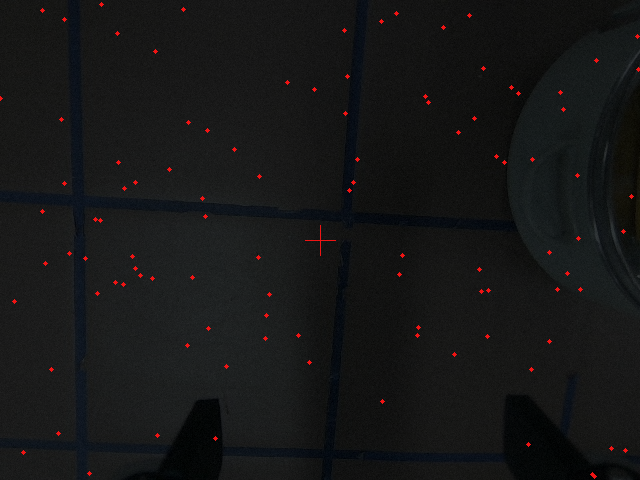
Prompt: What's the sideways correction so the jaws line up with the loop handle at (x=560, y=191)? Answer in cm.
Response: 14.7cm right.

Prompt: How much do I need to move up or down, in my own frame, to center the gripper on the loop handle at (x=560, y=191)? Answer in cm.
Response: Moving 7.4cm up aligns it.

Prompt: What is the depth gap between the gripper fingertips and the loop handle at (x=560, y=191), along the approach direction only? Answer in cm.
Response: Roughly 16.4cm ahead of the tips.

